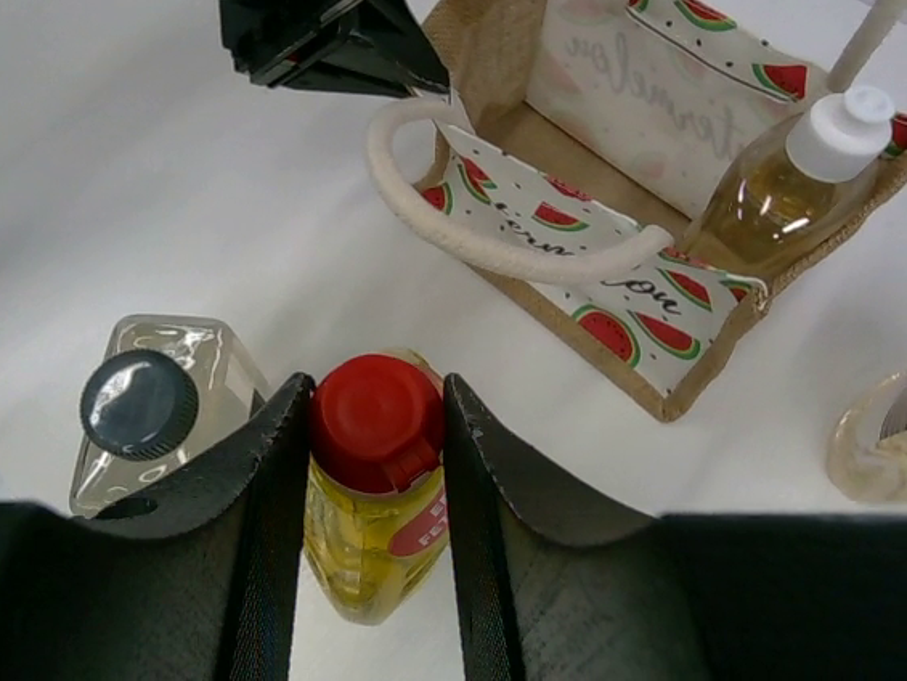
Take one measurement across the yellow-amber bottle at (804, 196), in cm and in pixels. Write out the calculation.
Physical size ≈ 4.9 cm
Opposite edges: (758, 140), (833, 232)
Size in the image = √((833 − 758)² + (232 − 140)²) = 119 px
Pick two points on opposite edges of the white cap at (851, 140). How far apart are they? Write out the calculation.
Physical size ≈ 3.1 cm
Opposite edges: (814, 103), (872, 161)
Size in the image = √((872 − 814)² + (161 − 103)²) = 82 px
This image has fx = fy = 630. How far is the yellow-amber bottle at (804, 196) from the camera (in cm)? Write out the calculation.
Depth = focal length × physical size / size in the image = 630 × 4.9 / 119 = 25.9 cm
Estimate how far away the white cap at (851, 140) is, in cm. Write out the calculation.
Depth = focal length × physical size / size in the image = 630 × 3.1 / 82 = 23.8 cm
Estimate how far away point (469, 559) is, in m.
0.098
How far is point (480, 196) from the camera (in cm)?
34.7
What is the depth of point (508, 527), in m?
0.070
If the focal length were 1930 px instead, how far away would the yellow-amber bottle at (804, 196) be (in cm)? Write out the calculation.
Depth = focal length × physical size / size in the image = 1930 × 4.9 / 119 = 79.5 cm
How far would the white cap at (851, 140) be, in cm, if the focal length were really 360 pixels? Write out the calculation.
Depth = focal length × physical size / size in the image = 360 × 3.1 / 82 = 13.6 cm
